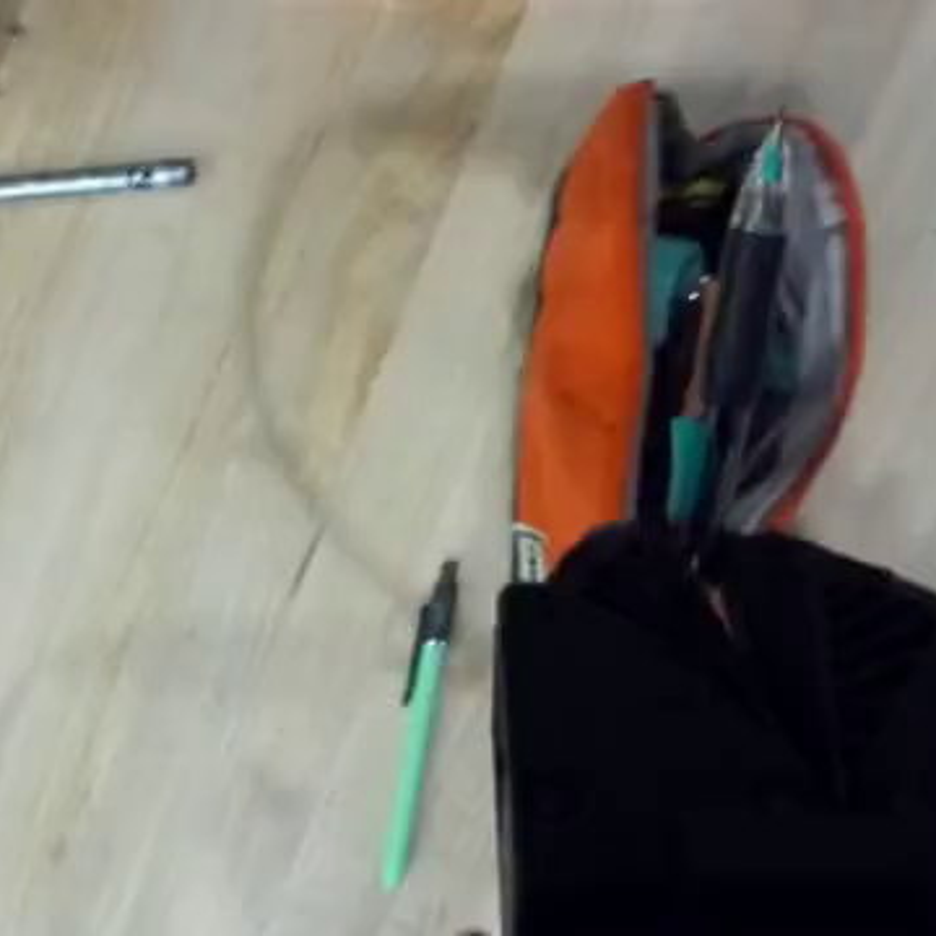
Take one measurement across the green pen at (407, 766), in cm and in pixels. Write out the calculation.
Physical size ≈ 14.8 cm
Opposite edges: (385, 887), (446, 562)
Size in the image = √((446 − 385)² + (887 − 562)²) = 331 px
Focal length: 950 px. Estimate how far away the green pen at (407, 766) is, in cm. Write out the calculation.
Depth = focal length × physical size / size in the image = 950 × 14.8 / 331 = 42.5 cm
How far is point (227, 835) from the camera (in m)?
0.42
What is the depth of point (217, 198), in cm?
37.8
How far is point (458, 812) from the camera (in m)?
0.41
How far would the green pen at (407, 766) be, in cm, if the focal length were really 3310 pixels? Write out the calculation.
Depth = focal length × physical size / size in the image = 3310 × 14.8 / 331 = 148.0 cm
